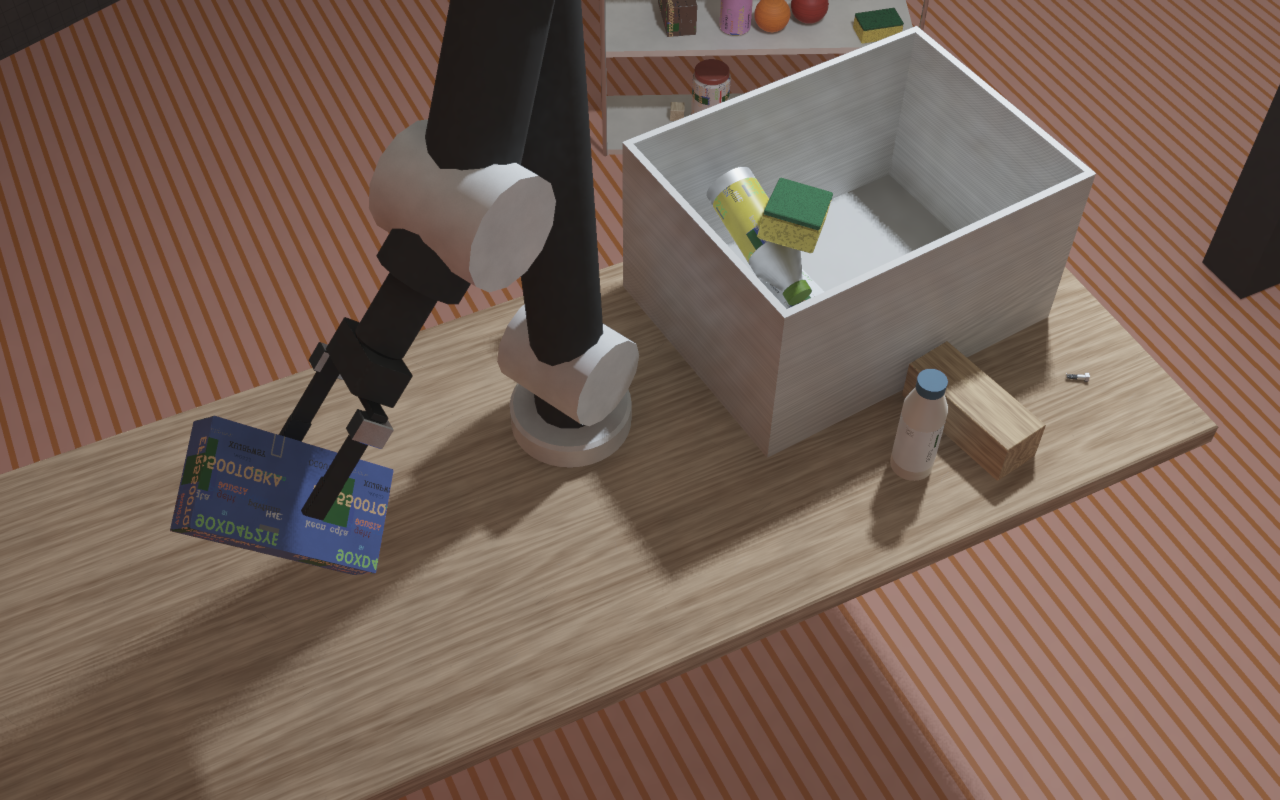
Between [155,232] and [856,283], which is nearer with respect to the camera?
[856,283]

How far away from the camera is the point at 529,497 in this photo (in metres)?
1.496

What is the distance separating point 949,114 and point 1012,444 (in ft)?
1.383

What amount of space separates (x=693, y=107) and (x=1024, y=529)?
1.212 meters

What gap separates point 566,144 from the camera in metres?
1.203

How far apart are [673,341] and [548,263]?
0.343 meters

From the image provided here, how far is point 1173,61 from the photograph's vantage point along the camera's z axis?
339.4 centimetres

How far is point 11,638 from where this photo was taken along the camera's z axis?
1384 millimetres

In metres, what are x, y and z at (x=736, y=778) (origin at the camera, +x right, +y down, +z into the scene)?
(0.151, 0.590, 2.225)

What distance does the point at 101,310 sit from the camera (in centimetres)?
285.2

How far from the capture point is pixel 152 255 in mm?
2952

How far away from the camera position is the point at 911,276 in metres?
1.438

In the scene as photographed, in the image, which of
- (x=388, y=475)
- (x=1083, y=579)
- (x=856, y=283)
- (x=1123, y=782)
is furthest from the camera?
(x=1083, y=579)

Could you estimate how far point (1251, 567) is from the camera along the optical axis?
8.142 ft

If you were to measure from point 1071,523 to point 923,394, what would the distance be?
1.239m

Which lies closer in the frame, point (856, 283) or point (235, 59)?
point (856, 283)

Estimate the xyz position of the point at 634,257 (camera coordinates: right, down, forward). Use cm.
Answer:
(-0.6, -16.3, 162.7)
